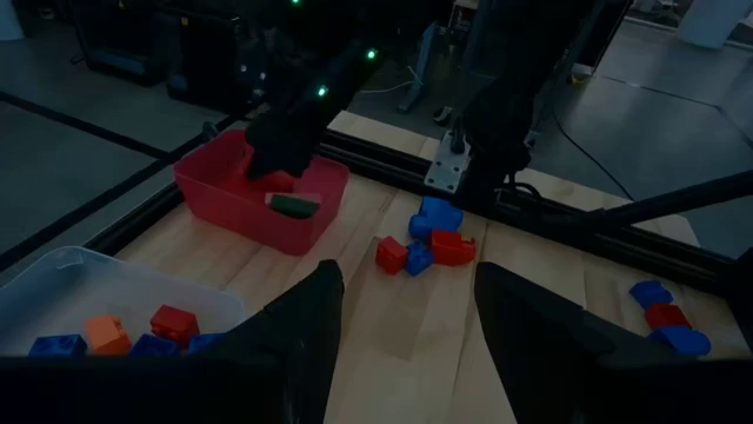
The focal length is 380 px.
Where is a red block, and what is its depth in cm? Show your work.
Location: (391, 251)
Edges: (378, 246), (403, 265)
Span in pixels = √((403 − 378)² + (265 − 246)²) = 31 px
True span ≈ 3.7 cm
Depth = focal length × true span ÷ span in pixels = 380 × 3.7 ÷ 31 = 45.4 cm
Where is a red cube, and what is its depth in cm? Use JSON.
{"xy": [665, 316], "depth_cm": 44.0}
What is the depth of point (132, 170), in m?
1.813
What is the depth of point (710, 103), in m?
3.511
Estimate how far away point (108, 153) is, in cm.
188.0
